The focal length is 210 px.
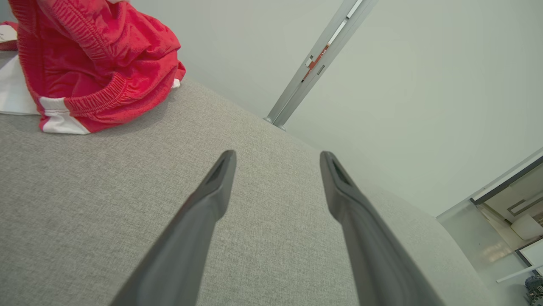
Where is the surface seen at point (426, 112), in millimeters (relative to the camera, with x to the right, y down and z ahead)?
(565, -121, 741)

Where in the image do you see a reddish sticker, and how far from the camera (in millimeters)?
(314,63), 673 millimeters

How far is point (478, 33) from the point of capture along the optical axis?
1.959 ft

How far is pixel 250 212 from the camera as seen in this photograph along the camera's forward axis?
0.802 ft

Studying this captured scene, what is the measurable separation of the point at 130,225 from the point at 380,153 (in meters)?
0.88

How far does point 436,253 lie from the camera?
1.450 ft

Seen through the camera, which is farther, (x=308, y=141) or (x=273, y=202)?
(x=308, y=141)

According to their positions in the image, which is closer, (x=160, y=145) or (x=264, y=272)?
(x=264, y=272)

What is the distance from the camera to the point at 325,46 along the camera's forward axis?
2.116 ft

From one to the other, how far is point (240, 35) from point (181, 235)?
0.68m

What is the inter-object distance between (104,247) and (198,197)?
0.14 meters

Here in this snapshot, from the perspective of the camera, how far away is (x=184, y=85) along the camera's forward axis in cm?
38.6

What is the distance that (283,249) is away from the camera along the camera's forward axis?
0.767ft

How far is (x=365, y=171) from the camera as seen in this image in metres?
0.90

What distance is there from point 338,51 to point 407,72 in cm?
24.5

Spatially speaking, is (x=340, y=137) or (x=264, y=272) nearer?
(x=264, y=272)

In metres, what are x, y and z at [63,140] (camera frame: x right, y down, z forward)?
(-0.200, -0.005, 0.190)

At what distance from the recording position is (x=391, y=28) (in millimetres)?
605
